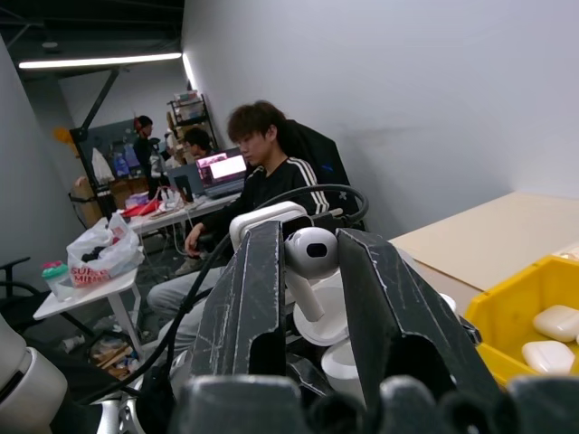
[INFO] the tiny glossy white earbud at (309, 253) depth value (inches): 3.9
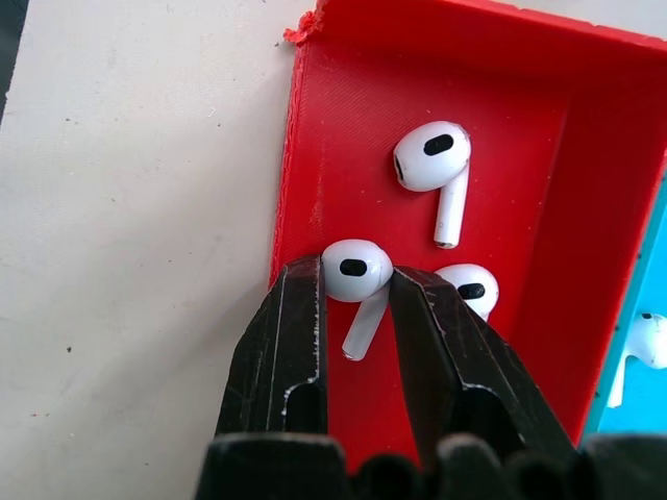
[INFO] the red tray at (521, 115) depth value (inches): 4.0
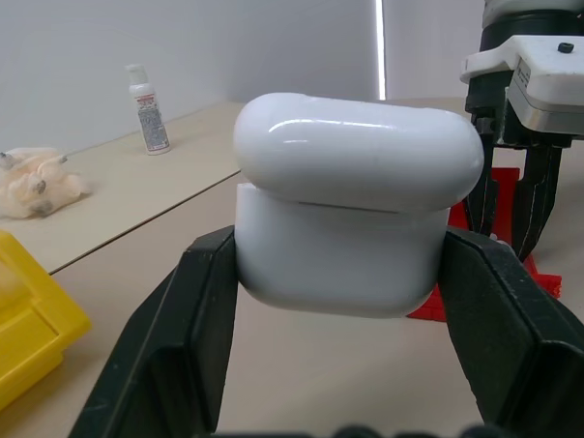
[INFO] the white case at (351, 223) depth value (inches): 3.3
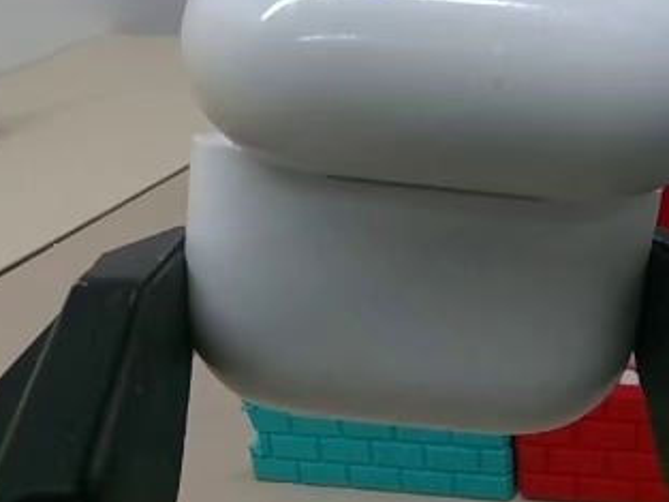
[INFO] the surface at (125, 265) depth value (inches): 3.4
